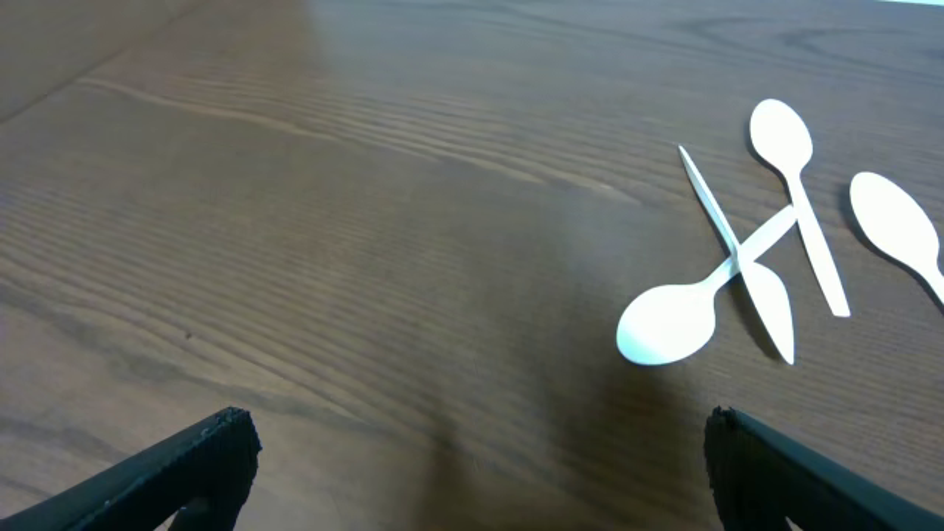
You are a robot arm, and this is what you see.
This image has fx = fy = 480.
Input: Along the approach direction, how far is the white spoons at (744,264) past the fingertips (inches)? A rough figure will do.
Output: Around 6 inches.
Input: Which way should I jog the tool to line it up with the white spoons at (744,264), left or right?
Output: Right.
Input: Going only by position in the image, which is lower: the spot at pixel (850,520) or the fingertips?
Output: The spot at pixel (850,520).
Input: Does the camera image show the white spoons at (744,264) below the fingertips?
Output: No.
